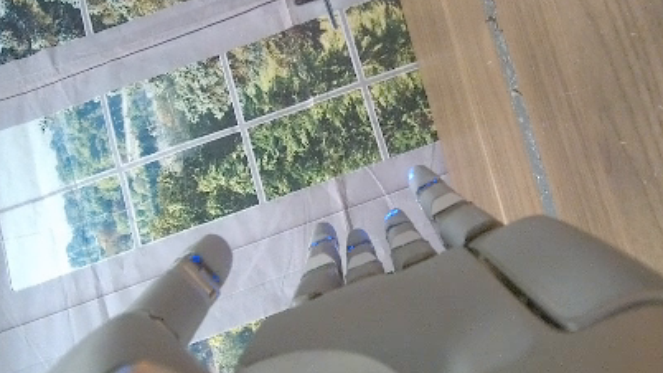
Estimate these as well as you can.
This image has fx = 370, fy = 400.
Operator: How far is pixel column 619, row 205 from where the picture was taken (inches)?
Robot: Estimated at 8.1 inches.
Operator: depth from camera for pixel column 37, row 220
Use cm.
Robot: About 58.2 centimeters.
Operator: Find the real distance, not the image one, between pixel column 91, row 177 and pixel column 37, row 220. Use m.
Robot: It comes to 0.099 meters.
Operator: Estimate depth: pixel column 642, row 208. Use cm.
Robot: It's about 19.0 centimeters away.
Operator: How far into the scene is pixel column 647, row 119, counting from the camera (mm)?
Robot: Approximately 173 millimeters.
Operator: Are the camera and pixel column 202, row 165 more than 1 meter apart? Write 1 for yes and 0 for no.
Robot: 0
